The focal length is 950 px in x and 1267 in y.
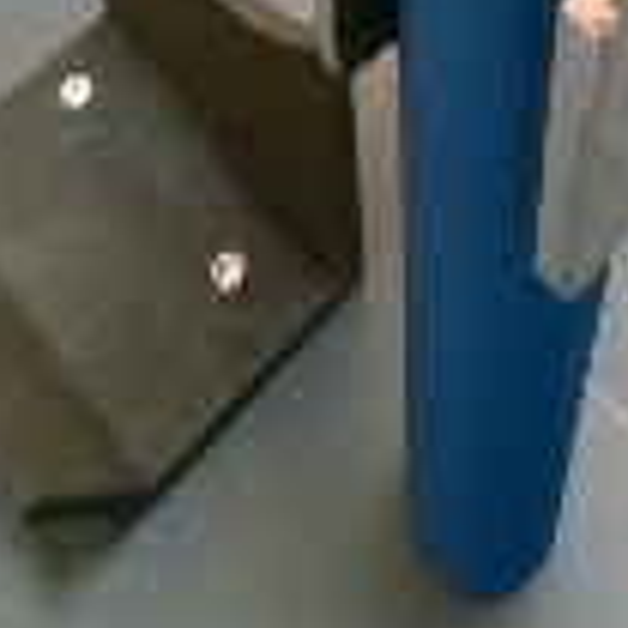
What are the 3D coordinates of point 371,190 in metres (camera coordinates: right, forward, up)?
(0.018, 0.293, 0.029)

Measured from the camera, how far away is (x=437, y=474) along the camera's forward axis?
0.20 metres

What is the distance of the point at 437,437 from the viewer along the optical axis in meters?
0.19

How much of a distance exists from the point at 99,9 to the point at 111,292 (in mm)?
99

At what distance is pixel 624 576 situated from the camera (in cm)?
23.1

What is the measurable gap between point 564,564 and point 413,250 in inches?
3.93

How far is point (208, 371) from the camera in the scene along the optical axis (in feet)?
0.86

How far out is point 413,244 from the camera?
16.5 cm

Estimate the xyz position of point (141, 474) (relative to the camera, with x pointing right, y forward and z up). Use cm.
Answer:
(-4.3, 25.0, -3.1)

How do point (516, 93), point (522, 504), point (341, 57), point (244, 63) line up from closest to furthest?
point (516, 93) → point (341, 57) → point (522, 504) → point (244, 63)

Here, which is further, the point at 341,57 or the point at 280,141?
the point at 280,141

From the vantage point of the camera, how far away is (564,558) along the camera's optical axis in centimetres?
23.5

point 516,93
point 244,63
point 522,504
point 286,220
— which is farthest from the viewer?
point 286,220

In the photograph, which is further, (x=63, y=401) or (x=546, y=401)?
(x=63, y=401)

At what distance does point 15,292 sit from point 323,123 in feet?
0.33

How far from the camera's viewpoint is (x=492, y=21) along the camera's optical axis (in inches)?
4.76

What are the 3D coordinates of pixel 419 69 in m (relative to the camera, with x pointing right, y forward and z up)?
(0.016, 0.136, 0.027)

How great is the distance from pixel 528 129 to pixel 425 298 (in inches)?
1.68

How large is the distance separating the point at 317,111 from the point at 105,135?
94 millimetres

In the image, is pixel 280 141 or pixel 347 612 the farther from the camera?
pixel 280 141

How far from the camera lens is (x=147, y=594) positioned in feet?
0.80

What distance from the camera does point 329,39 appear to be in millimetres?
148

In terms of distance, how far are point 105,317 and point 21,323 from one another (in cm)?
2.3
